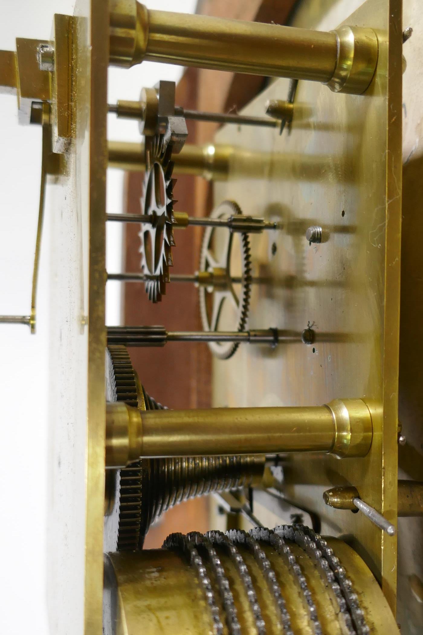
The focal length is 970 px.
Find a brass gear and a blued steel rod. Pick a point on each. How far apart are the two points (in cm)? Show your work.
Brass gear: pixel (159, 215), depth ≈ 21.9 cm
Blued steel rod: pixel (200, 336), depth ≈ 23.7 cm
Offset across the image ≈ 2.9 cm
Depth offset = 23.7 − 21.9 = 1.8 cm
Straight-line distance = √(offset across the image² + depth offset²) = √(2.9² + 1.8²) = 3.4 cm
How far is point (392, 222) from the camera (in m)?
0.177
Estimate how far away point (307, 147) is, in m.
0.213
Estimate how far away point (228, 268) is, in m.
0.276
